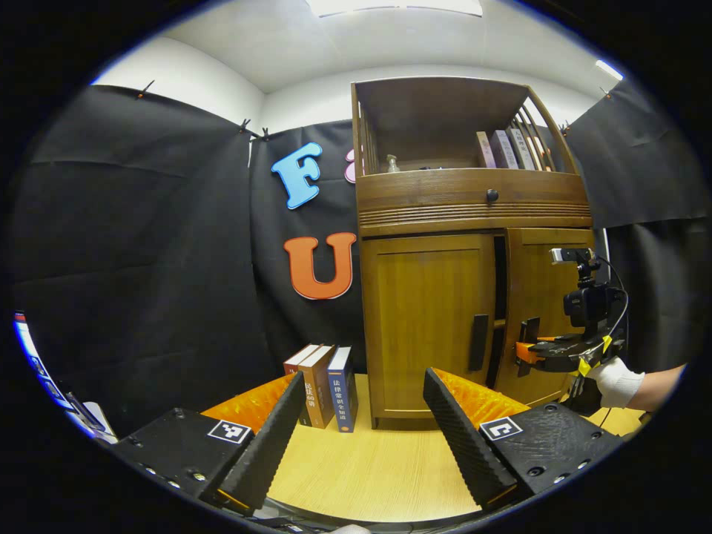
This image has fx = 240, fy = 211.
Question: how about the shoe cabinet near (x=467, y=215), is it farther than 20 centimeters from the camera
Answer: Yes

Question: Give the 3D distance separating pixel (x=390, y=112) and the shoe cabinet near (x=467, y=215).
Answer: About 51.5 centimeters apart.

Question: What's the range from the camera to pixel (x=450, y=131)?
Answer: 69.6 centimeters or so.

Question: For this image, determine the depth of pixel (x=335, y=142).
Answer: Pixel (x=335, y=142) sits about 94.3 centimeters away.

Question: What distance is pixel (x=181, y=174) from the camera at?
Answer: The depth is 63.4 centimeters.

Question: Is the separation between pixel (x=535, y=159) and the camera under 30 centimeters?
Answer: No

